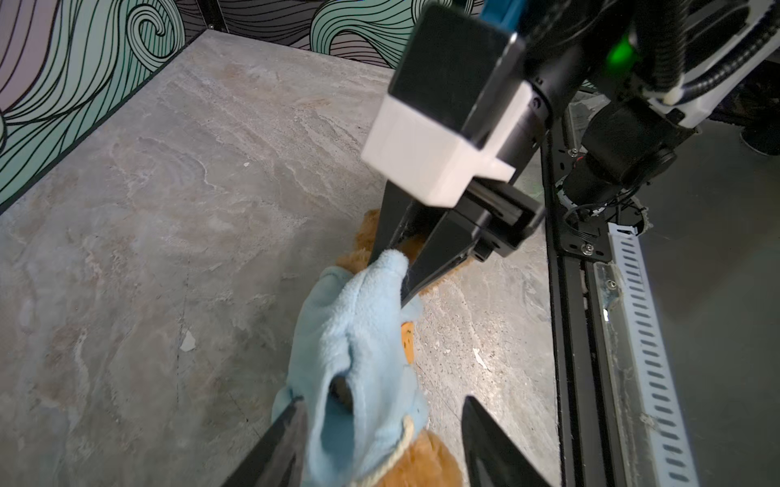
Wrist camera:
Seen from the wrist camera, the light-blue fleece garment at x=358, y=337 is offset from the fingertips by 0.4 inches to the left.
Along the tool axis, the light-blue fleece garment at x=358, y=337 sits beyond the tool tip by 1.4 inches.
